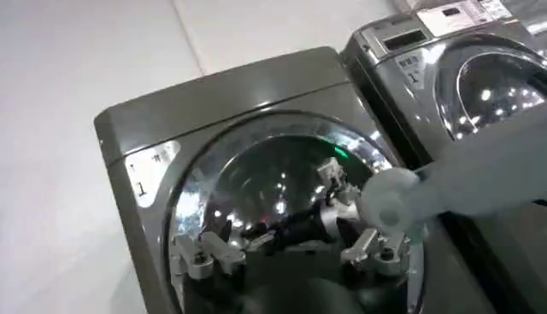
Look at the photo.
farther target (the spot at 18,215, the dryer door seen at 257,171):
the spot at 18,215
direct distance the dryer door seen at 257,171–the spot at 267,187:
1.6 in
farther from viewpoint the spot at 320,72 vs the spot at 267,187:
the spot at 320,72
the spot at 270,65 distance to camera:
29.0 in
depth to the spot at 375,97:
33.8 in
the spot at 340,108 or the spot at 54,129 nearer camera:
the spot at 340,108
